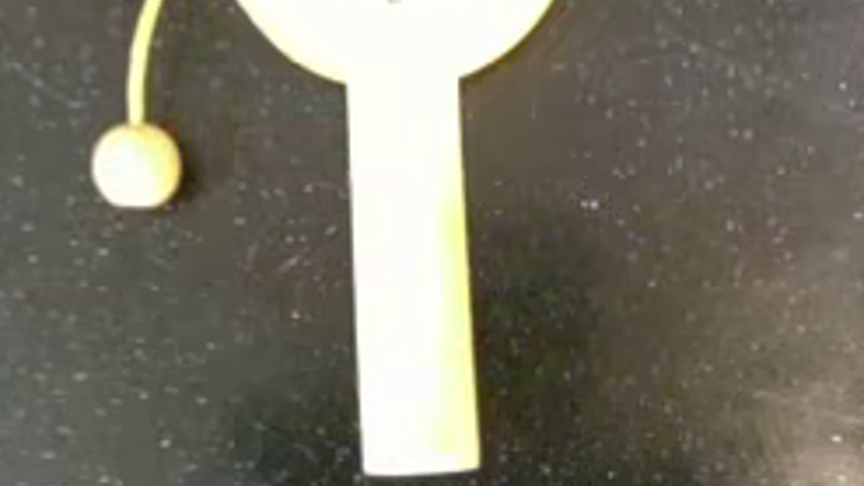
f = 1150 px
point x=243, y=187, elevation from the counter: 0 centimeters
